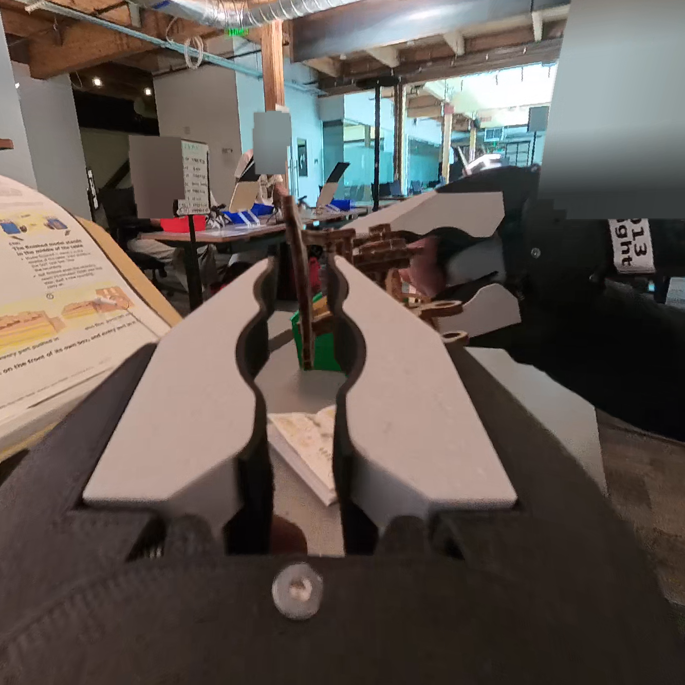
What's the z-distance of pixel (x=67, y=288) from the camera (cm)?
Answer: 40.7 cm
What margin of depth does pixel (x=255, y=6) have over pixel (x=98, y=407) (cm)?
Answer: 372.0 cm
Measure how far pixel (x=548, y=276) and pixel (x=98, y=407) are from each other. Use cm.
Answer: 23.2 cm
